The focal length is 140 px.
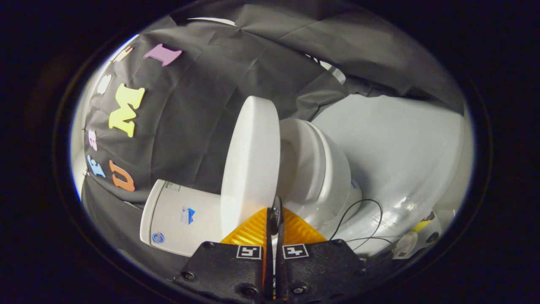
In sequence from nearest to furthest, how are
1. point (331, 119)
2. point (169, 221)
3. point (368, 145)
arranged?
point (169, 221)
point (368, 145)
point (331, 119)

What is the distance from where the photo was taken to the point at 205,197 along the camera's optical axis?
49.6 cm

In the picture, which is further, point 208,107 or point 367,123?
point 208,107

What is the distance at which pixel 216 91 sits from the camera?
724mm

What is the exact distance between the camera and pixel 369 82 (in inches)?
17.73

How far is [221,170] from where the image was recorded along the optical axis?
1037 millimetres

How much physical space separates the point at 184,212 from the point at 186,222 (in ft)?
0.153

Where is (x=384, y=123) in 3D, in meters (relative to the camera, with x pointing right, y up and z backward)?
(0.460, 0.145, -0.411)

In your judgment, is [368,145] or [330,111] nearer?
[368,145]

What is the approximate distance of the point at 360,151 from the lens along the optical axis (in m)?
0.485

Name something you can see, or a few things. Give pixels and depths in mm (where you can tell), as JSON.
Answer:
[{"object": "pale glossy floor", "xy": [405, 152]}, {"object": "tank", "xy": [181, 218], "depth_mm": 349}, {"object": "seat", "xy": [314, 169]}]

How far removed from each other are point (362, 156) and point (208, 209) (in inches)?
26.09

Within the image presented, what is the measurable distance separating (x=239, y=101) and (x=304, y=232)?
0.903 meters

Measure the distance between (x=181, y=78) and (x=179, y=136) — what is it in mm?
454

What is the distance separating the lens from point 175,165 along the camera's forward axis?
838 millimetres

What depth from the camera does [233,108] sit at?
83.3cm

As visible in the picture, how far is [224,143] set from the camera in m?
0.937

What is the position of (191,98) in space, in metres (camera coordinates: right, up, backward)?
(-0.521, 0.403, -0.670)
